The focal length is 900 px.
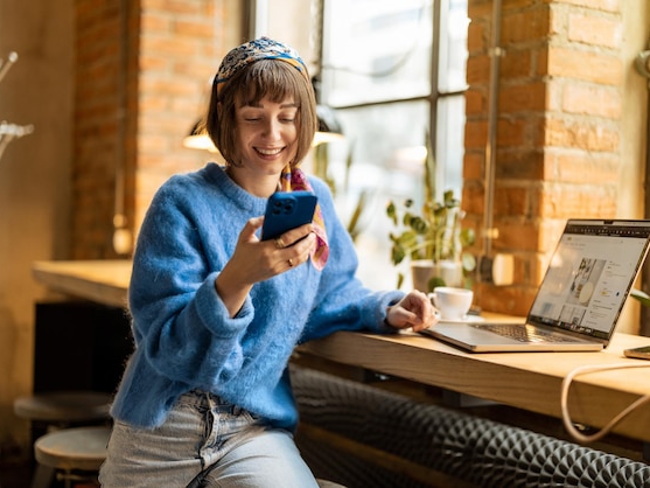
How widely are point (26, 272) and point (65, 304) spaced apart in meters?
0.71

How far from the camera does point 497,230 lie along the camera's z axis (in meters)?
2.41

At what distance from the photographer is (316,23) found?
12.1 feet

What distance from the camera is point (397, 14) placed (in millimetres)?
3240

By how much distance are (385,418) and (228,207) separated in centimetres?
103

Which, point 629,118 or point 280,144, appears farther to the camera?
point 629,118

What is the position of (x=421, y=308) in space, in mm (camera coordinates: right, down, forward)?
(209, 140, 1937)

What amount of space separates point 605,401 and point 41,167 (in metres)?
3.78

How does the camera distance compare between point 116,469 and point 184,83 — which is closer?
point 116,469

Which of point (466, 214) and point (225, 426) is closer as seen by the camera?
point (225, 426)

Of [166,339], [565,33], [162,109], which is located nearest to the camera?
[166,339]

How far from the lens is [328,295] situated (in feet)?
6.84

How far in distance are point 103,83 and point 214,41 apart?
2.00ft

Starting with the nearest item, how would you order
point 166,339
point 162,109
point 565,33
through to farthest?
1. point 166,339
2. point 565,33
3. point 162,109

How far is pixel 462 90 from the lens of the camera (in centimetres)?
287

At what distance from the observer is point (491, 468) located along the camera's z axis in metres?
2.23

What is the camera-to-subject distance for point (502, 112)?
2.38 m

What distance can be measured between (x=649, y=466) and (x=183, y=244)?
108 cm

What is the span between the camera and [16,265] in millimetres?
4514

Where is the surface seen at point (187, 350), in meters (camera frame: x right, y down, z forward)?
(-0.25, 0.20, 1.65)

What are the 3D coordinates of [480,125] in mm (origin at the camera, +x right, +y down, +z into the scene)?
(428, -326, 2472)

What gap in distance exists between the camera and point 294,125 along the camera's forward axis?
1.87 m

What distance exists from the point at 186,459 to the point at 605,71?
56.2 inches
